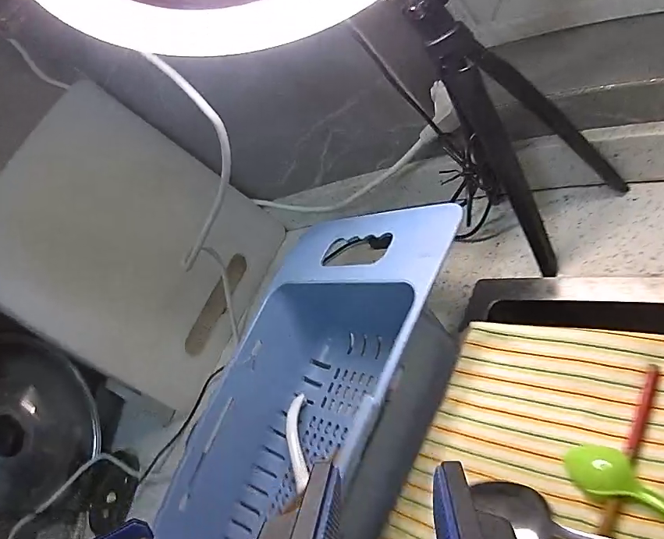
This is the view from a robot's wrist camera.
<question>Could you estimate how far point (349, 170) is from the camera?</question>
<answer>About 20.3 in.</answer>
<question>Find the distance between point (541, 118) and the camera.</question>
<answer>About 11.9 in.</answer>
<question>distance camera point (88, 421)</question>
<answer>That's 26.5 in.</answer>
<question>Ranking point (640, 473) and point (274, 521) by distance from the camera, which comes out farther?</question>
<answer>I'd go with point (640, 473).</answer>
<question>depth of point (495, 303) relative to point (231, 38), how much more</question>
<answer>Approximately 3.1 in.</answer>
